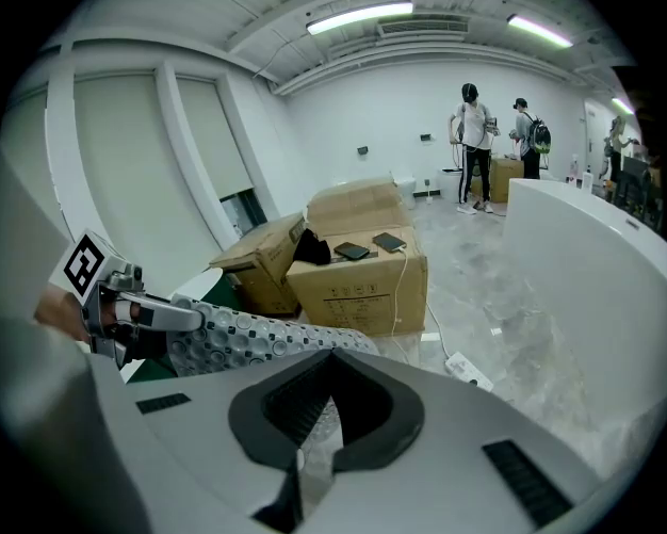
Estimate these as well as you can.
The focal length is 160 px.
### Depth to point (222, 151), please. Reply in plain English.
It's roughly 1.39 metres from the lens.

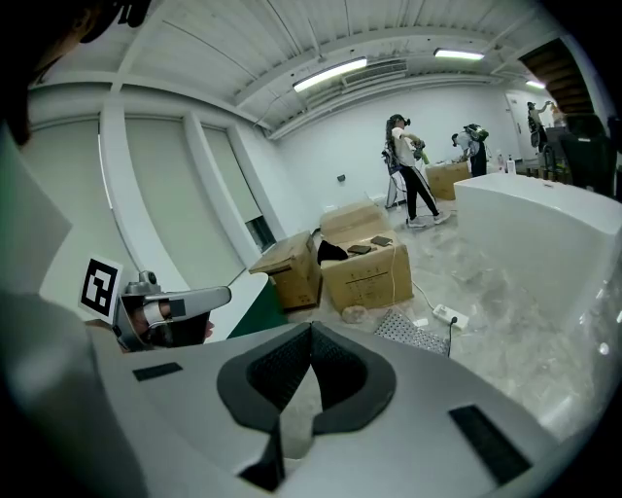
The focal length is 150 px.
### Depth to point (190, 189), please. Reply in plain English.
It's roughly 1.23 metres from the lens.

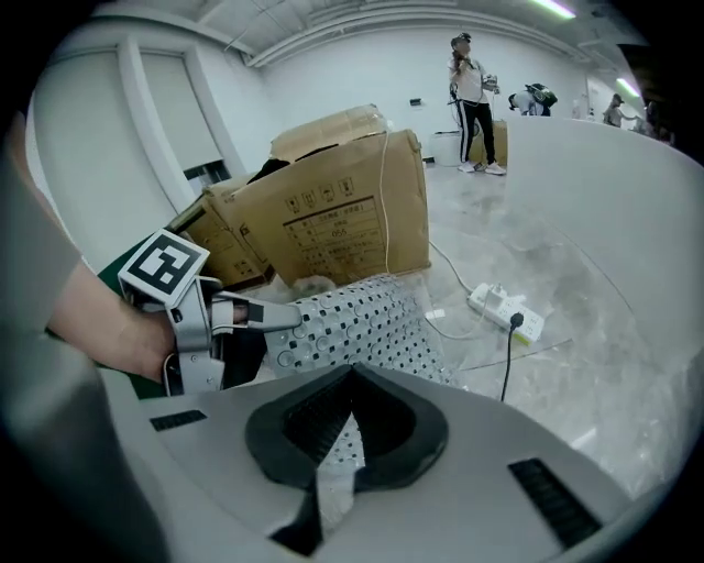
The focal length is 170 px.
### Depth to point (490, 355), please. Reply in plain English.
It's roughly 0.32 metres from the lens.

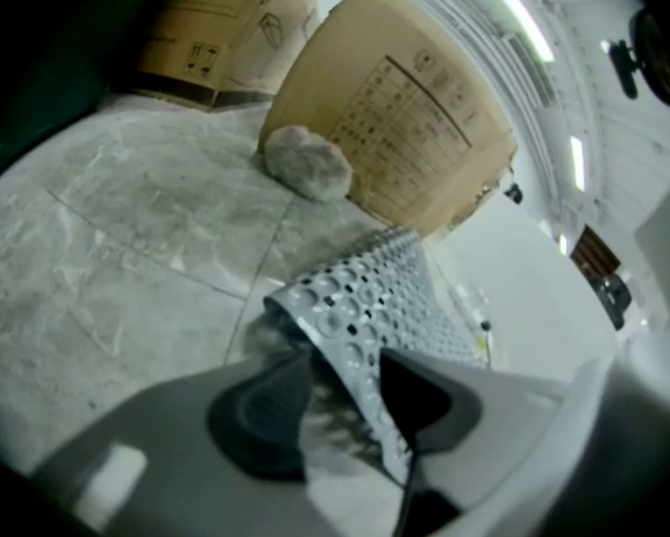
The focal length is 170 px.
### Depth to point (391, 147), please. Reply in plain English.
It's roughly 0.33 metres from the lens.

